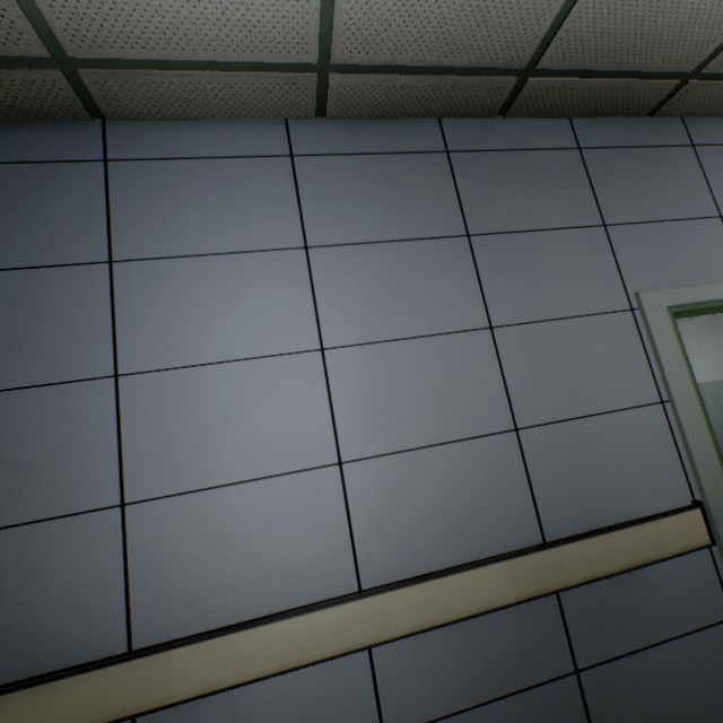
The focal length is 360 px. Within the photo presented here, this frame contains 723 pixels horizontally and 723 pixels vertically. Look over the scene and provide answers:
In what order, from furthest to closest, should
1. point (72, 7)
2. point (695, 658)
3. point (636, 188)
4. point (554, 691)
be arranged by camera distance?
1. point (636, 188)
2. point (695, 658)
3. point (554, 691)
4. point (72, 7)

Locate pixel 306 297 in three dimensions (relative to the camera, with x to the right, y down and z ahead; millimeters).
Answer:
(-245, -285, 1615)

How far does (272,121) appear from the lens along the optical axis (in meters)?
1.78

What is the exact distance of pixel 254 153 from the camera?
1.72 metres

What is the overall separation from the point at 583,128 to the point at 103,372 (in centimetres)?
278

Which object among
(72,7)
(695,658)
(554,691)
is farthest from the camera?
(695,658)

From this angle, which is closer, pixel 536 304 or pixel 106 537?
pixel 106 537

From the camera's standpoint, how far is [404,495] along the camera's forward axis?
1504mm

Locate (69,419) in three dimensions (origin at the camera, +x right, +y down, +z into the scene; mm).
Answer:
(-1100, 219, 1362)

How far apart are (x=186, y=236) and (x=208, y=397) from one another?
0.72 metres

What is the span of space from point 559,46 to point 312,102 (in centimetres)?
117

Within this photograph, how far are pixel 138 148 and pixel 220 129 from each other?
38 centimetres

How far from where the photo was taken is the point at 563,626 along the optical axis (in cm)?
150

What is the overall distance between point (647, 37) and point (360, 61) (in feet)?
4.48

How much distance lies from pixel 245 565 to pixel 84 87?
2031 mm

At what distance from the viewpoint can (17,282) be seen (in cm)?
143

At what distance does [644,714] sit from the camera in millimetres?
1476

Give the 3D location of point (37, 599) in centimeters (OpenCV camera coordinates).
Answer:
(-110, 81, 123)

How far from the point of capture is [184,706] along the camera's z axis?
4.06ft

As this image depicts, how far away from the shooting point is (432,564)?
1464 mm

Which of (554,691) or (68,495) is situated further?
(554,691)

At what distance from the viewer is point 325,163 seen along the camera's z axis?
1776 millimetres

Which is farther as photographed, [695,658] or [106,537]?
[695,658]
